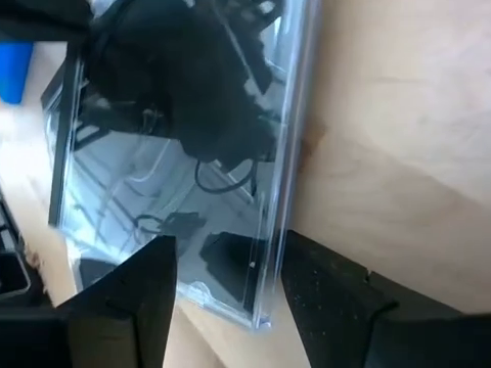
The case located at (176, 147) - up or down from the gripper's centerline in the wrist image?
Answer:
up
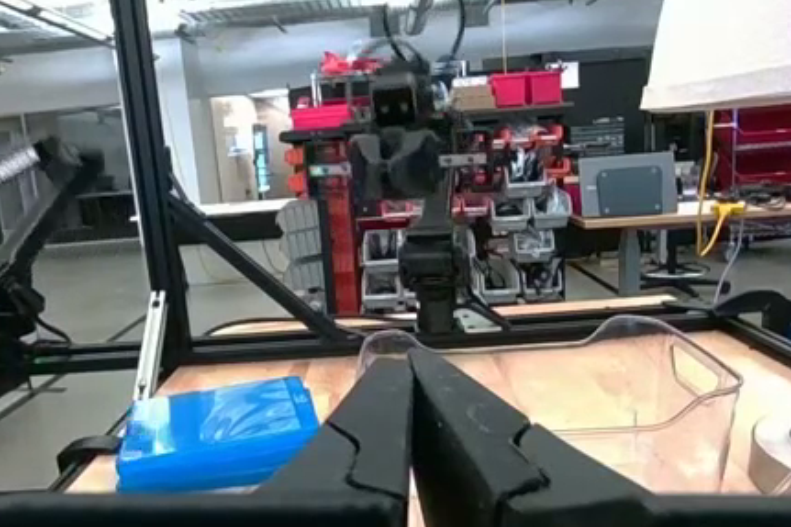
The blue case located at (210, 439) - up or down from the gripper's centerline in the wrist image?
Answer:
down
